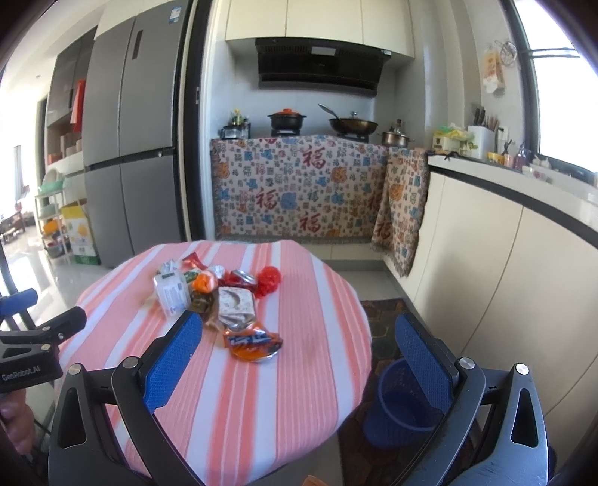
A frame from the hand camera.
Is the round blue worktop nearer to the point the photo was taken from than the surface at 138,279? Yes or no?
no round blue worktop in view
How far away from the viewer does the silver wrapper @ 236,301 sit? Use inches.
around 16.1 in
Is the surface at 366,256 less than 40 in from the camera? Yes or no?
no
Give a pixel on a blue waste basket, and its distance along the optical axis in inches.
404,400, 23.5 in
